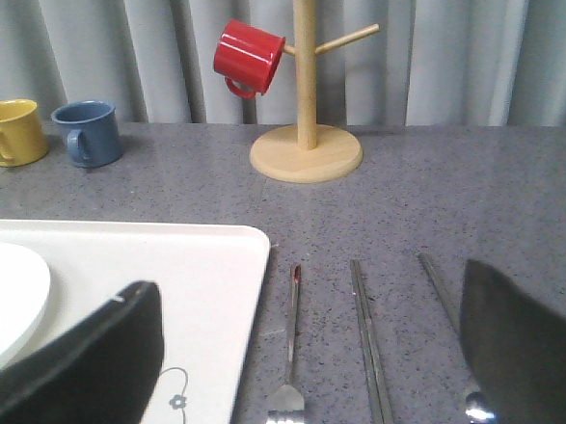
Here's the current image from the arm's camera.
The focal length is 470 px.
Input: Still short of the round white plate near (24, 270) after the jaws advance 14 centimetres straight ahead? Answer yes or no.
Output: yes
Input: Which way is the round white plate, left or right of the gripper jaws?
Output: left
